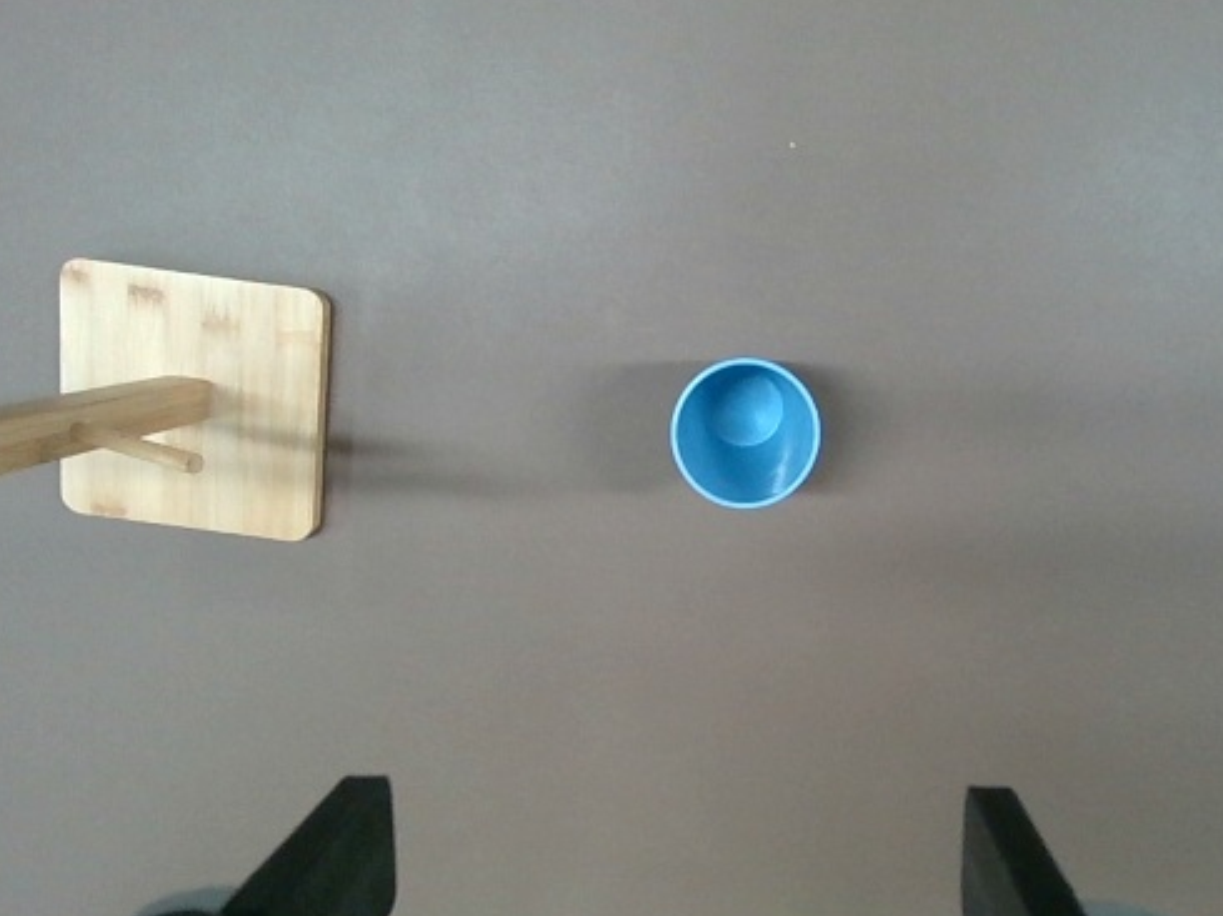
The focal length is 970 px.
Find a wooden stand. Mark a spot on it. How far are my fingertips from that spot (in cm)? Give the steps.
Where the fingertips would meet: at (679, 840), depth ≈ 16.4 cm
Wooden stand: at (196, 361), depth ≈ 59.6 cm
Ahead = object depth − fingertip depth = 59.6 − 16.4 = 43.2 cm
Right of the fingertips ≈ -32.7 cm
Down from the fingertips ≈ -13.2 cm
Straight-line distance = √(ahead² + right² + down²) = √(43.2² + (-32.7)² + (-13.2)²) = 55.8 cm
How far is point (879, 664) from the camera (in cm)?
64.8
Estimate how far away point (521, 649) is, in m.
0.645
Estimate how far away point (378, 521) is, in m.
0.627
